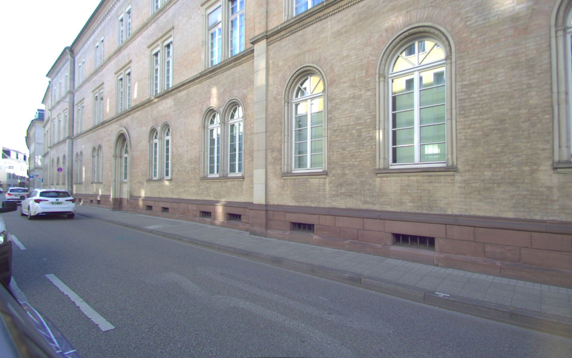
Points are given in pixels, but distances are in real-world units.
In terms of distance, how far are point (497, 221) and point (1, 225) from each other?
302 inches

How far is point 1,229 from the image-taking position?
14.1ft

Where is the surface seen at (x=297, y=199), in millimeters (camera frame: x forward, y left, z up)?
(8014, -439, -563)

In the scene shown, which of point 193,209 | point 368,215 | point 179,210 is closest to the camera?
point 368,215

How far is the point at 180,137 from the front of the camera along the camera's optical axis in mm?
13242

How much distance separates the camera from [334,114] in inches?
285

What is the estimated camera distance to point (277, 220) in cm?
840

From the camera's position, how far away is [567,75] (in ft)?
14.5

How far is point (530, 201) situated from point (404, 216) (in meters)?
2.00

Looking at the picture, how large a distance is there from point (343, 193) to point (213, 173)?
6796 mm

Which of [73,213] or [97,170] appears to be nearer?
[73,213]

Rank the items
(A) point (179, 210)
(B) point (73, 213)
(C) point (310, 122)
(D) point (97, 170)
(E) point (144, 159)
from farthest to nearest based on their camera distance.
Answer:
1. (D) point (97, 170)
2. (E) point (144, 159)
3. (B) point (73, 213)
4. (A) point (179, 210)
5. (C) point (310, 122)

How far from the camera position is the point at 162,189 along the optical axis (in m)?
14.4

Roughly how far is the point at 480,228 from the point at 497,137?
4.99 feet

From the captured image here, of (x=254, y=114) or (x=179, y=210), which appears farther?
(x=179, y=210)

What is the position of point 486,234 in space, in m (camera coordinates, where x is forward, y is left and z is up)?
(5.00, -3.44, -0.93)

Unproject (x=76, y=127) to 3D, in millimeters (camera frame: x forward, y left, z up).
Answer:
(27103, 18734, 4491)

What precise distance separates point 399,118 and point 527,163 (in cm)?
268

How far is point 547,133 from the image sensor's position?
15.0 ft

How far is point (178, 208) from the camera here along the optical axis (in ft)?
42.8

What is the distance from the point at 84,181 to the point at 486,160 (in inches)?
1089

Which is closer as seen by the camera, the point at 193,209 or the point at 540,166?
the point at 540,166

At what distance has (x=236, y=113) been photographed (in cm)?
1086
